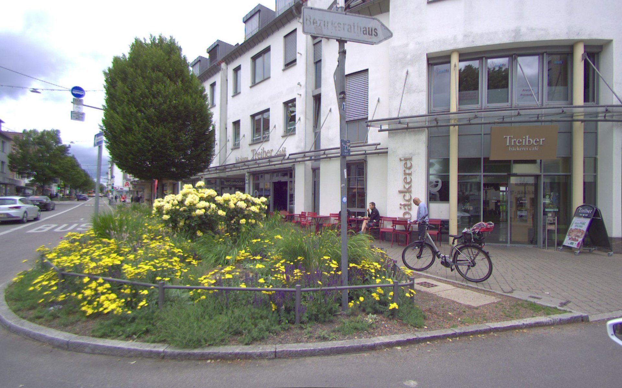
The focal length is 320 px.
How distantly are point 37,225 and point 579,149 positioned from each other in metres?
22.3

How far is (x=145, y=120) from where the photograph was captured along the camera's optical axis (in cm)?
1328

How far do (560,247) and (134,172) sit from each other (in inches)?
653

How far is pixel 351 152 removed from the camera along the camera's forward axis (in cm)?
1224

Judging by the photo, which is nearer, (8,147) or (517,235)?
(517,235)

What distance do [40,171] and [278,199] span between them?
4246 cm

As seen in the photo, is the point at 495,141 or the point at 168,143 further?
the point at 168,143

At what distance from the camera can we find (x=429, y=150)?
11192 mm

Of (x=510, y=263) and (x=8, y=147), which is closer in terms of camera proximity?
(x=510, y=263)

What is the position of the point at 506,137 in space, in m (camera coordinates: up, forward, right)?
(1.76, 9.87, 5.97)

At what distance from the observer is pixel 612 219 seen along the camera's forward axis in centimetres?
977

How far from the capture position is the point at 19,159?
4281 centimetres

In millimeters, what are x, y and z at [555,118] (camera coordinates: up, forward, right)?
(2263, 9650, 7315)

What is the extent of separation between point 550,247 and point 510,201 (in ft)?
8.81

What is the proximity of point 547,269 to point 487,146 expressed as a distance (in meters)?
4.27

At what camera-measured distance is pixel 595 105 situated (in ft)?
27.7

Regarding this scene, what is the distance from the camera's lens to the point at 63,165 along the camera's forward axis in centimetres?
4697

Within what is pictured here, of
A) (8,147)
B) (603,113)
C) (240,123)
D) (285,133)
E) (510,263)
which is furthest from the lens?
(8,147)

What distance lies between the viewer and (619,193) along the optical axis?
9783 mm

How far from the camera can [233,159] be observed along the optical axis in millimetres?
19458

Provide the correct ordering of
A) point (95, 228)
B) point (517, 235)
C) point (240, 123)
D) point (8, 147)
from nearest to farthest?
point (95, 228), point (517, 235), point (240, 123), point (8, 147)

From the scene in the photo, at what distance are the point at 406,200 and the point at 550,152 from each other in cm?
447

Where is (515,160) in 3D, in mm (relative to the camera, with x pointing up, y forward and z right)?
(1171, 10777, 6839)
